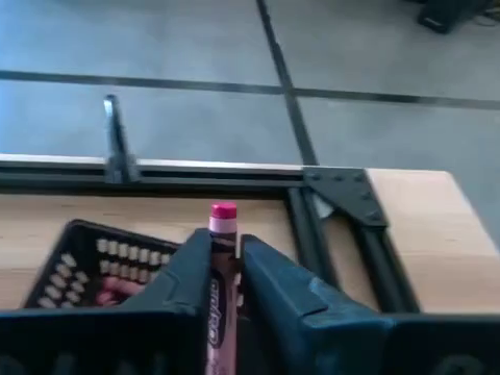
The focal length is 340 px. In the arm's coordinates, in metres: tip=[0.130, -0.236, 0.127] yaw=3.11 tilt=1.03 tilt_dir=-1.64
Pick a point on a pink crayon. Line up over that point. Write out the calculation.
Pink crayon: at (222, 255)
Spot straight below the gripper: (232, 244)
Gap right in the picture ~ -0.005 m
Gap up in the picture ~ -0.007 m
Picture right, in the arm's axes = (cos(yaw), sin(yaw)) = (cos(3.11), sin(3.11)) = (-1.000, 0.032)
Picture up, in the arm's axes = (-sin(yaw), cos(yaw)) = (-0.032, -1.000)
Move = gap right * picture right + gap up * picture up = -0.005 * (-1.000, 0.032) + (-0.007) * (-0.032, -1.000) = (0.005, 0.007) m
Goal = tip + move = (0.130, -0.236) + (0.005, 0.007) = (0.135, -0.229) m
Length of the move = sqrt(0.005**2 + 0.007**2) = 0.009 m
Lined up before the move (within 0.02 m)? 0.009 < 0.02, so yes
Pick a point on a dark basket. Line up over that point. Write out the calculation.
Dark basket: at (95, 269)
Spot straight below the gripper: (232, 244)
Gap right in the picture ~ -0.077 m
Gap up in the picture ~ 0.047 m (measured parallel to the ground, though from here the point appears below the landing spot)
Picture right, in the arm's axes = (cos(yaw), sin(yaw)) = (cos(3.11), sin(3.11)) = (-1.000, 0.032)
Picture up, in the arm's axes = (-sin(yaw), cos(yaw)) = (-0.032, -1.000)
Move = gap right * picture right + gap up * picture up = -0.077 * (-1.000, 0.032) + 0.047 * (-0.032, -1.000) = (0.075, -0.049) m
Goal = tip + move = (0.130, -0.236) + (0.075, -0.049) = (0.205, -0.285) m
Length of the move = sqrt(0.075**2 + (-0.049)**2) = 0.090 m
Lined up before the move (within 0.02 m)? 0.090 >= 0.02, so no
